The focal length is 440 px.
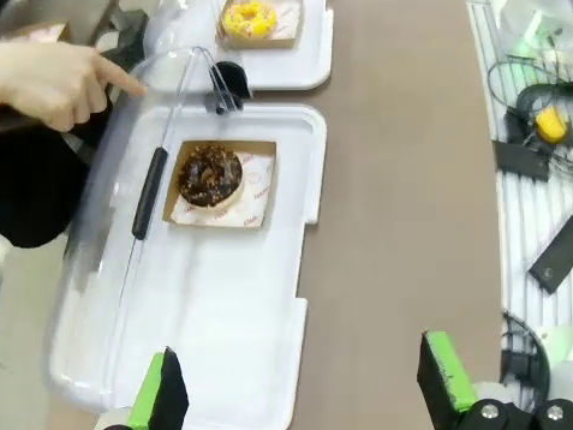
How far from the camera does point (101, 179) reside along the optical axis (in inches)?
17.90

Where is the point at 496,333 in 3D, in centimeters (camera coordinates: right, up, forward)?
(26.3, -14.5, 48.5)

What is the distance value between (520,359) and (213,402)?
448mm

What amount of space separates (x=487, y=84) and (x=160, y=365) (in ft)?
2.822

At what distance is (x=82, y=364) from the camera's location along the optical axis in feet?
1.192

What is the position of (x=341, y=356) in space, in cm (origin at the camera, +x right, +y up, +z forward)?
(6.8, -16.9, 50.2)

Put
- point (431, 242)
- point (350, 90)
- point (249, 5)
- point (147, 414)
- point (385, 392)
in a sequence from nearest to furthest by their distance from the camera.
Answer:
point (147, 414) → point (385, 392) → point (431, 242) → point (350, 90) → point (249, 5)

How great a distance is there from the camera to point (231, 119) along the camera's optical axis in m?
0.636

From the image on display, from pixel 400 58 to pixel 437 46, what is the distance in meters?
0.075

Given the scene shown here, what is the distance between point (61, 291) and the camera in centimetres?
41.4

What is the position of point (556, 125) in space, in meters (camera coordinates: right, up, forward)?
(0.512, 0.170, 0.701)

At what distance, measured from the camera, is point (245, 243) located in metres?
0.565

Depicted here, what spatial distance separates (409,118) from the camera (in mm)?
620

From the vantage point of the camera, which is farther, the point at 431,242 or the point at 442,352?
the point at 431,242

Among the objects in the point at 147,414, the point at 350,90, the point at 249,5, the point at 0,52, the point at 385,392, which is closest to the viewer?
the point at 147,414

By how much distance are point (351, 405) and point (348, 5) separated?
2.179 ft

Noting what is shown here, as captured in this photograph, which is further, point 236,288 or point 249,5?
point 249,5

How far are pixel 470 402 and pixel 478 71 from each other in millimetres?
671

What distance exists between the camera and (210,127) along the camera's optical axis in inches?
25.34

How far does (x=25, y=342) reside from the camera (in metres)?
1.493

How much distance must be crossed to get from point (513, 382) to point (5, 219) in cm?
81.9

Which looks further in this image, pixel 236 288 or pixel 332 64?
pixel 332 64

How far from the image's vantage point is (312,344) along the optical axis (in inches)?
20.11
